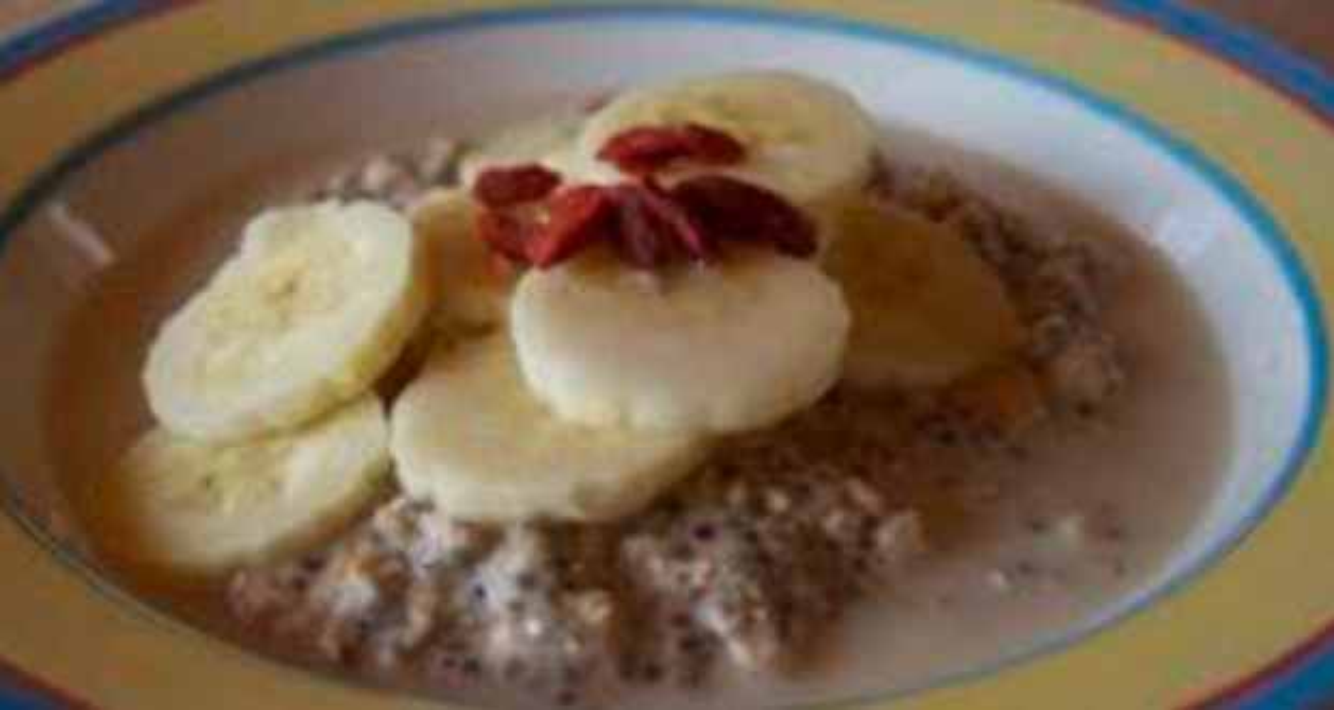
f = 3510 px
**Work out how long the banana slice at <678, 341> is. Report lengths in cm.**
3.2 cm

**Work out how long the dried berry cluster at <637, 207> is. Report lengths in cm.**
3.3 cm

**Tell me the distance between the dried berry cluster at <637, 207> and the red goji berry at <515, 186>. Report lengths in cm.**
2.2 cm

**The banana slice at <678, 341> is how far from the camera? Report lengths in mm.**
342 mm

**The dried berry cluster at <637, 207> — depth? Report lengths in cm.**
35.1 cm

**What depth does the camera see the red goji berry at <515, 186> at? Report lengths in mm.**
369 mm

